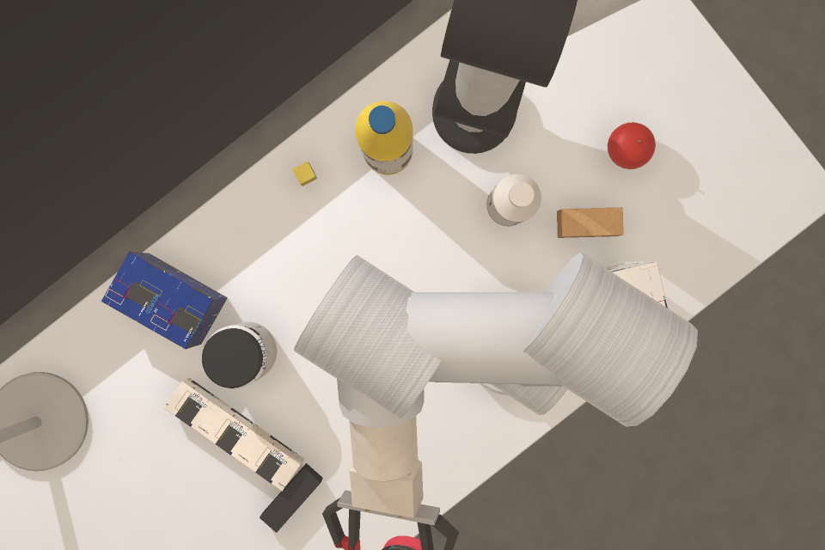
estimated 3D distance, the jar at (239, 355) to the bottle at (385, 137) - 33.1 cm
estimated 3D distance, point (433, 396) to the box at (164, 299) - 38.4 cm
estimated 3D distance, point (418, 424) to point (389, 356) - 46.0 cm
estimated 3D distance, point (444, 276) to point (274, 351) - 25.5 cm
estimated 3D distance, point (238, 376) to point (406, 414) - 35.8 cm
point (238, 376) z distance from camera - 97.5 cm
the bottle at (385, 137) depth - 89.4 cm
distance from camera to the jar at (239, 355) - 97.5 cm
